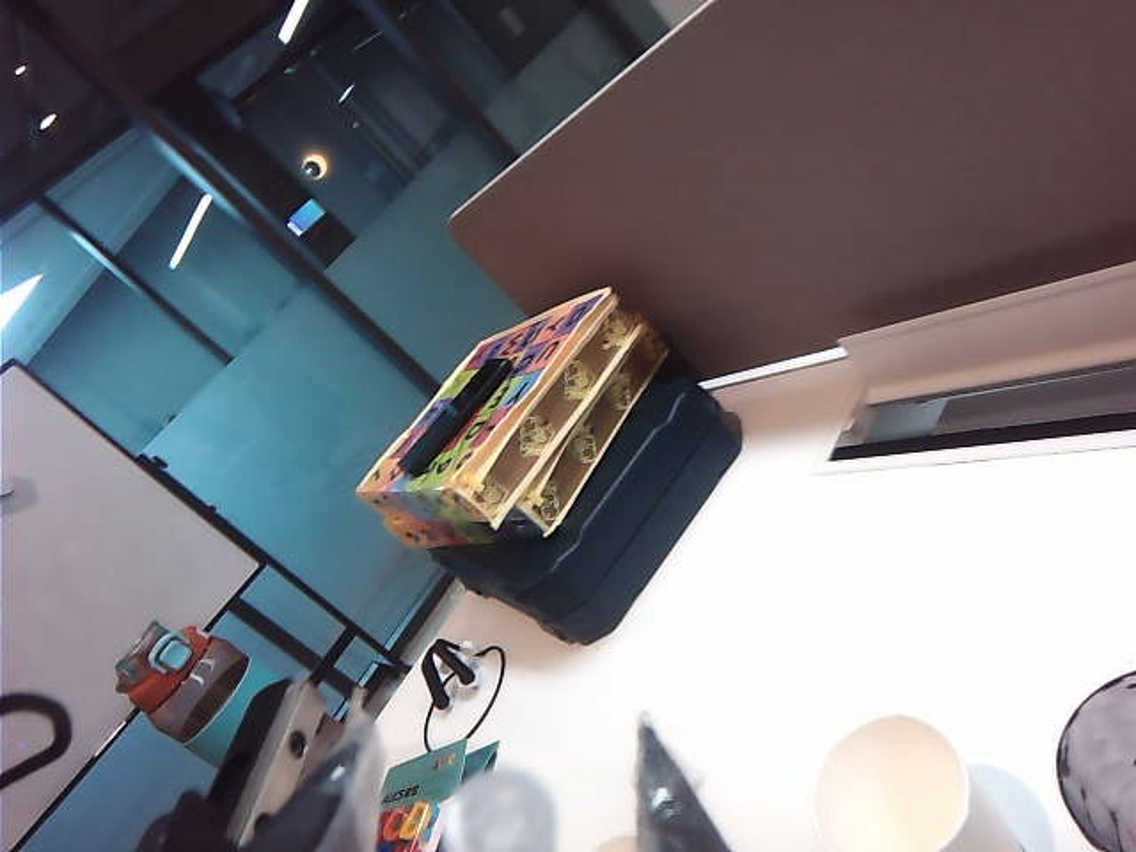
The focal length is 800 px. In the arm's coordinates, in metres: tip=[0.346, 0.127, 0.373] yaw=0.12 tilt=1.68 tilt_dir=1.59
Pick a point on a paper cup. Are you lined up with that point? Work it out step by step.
Paper cup: pixel (897, 790)
Going straight down, the gripper lands: below the picture
Gap right in the picture ≈ -0.035 m
Gap up in the picture ≈ 0.219 m
Picture right, in the arm's axes = (cos(yaw), sin(yaw)) = (cos(0.12), sin(0.12)) = (0.993, 0.120)
Picture up, in the arm's axes = (-sin(yaw), cos(yaw)) = (-0.120, 0.993)
Move = gap right × picture right + gap up × picture up = -0.035 × (0.993, 0.120) + 0.219 × (-0.120, 0.993) = (-0.061, 0.213) m
Goal = tip + move = (0.346, 0.127) + (-0.061, 0.213) = (0.285, 0.340) m
Distance to move = √((-0.061)² + 0.213²) = 0.222 m
Lined up (within 0.02 m)? 0.222 ≥ 0.02, so no
